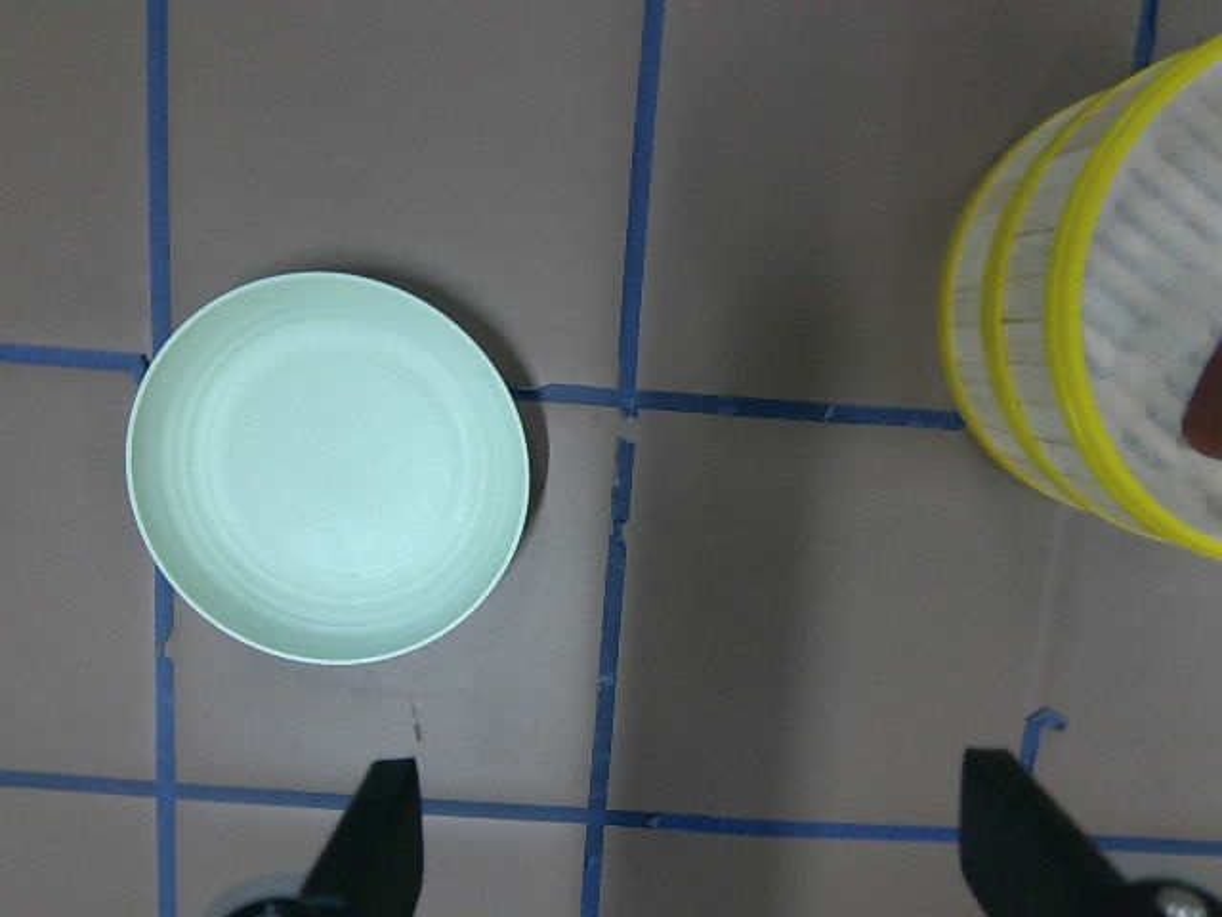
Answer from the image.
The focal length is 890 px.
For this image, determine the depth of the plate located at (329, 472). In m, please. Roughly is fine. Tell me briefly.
The camera sees the plate located at (329, 472) at a depth of 0.46 meters.
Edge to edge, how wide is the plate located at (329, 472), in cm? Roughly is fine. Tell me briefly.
The plate located at (329, 472) measures 20 centimeters across.
